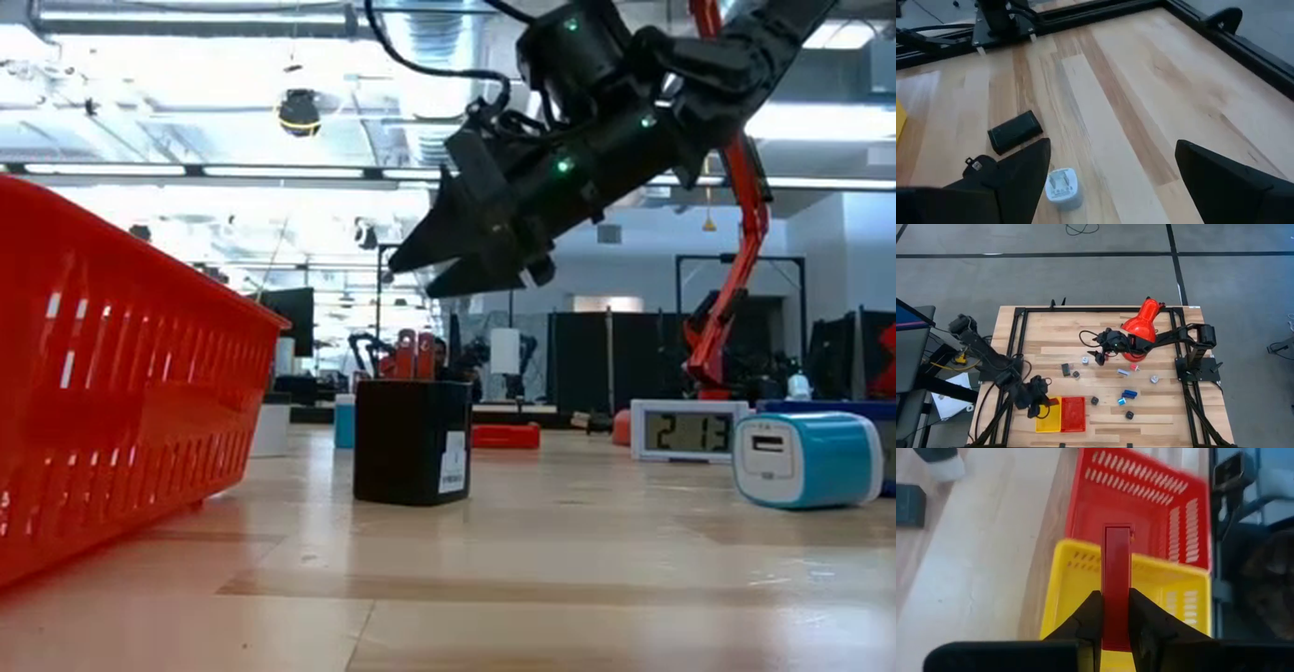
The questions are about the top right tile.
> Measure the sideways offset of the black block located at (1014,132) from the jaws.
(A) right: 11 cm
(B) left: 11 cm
(B) left: 11 cm
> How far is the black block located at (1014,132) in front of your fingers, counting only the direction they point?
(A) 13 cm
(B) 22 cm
(A) 13 cm
